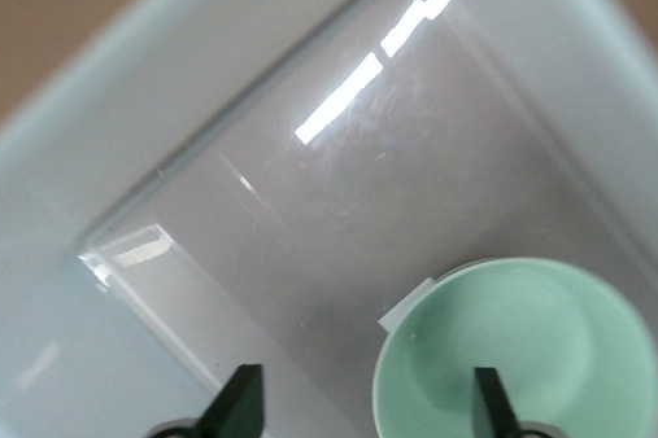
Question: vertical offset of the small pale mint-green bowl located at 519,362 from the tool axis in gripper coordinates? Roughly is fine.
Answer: down: 3 cm

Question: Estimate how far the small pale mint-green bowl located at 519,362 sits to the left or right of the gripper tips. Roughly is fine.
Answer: right: 7 cm

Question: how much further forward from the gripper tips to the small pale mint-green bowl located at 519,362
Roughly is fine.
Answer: ~9 cm

